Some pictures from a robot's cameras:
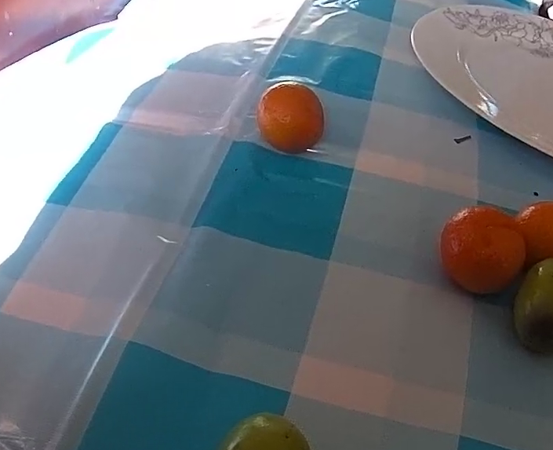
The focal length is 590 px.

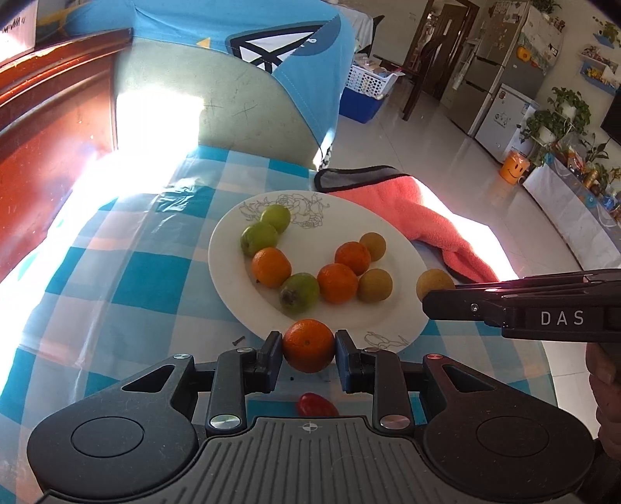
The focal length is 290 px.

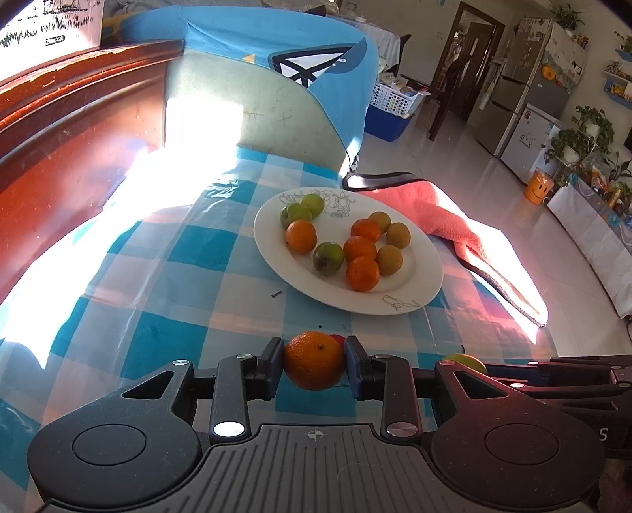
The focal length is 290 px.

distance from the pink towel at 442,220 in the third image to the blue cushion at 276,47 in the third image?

33.1 cm

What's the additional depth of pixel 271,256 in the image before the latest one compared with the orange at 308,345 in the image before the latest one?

8.3 cm

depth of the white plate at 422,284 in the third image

28.1 cm

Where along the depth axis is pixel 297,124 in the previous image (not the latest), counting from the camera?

34.7 cm

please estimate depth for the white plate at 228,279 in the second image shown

21.4 cm

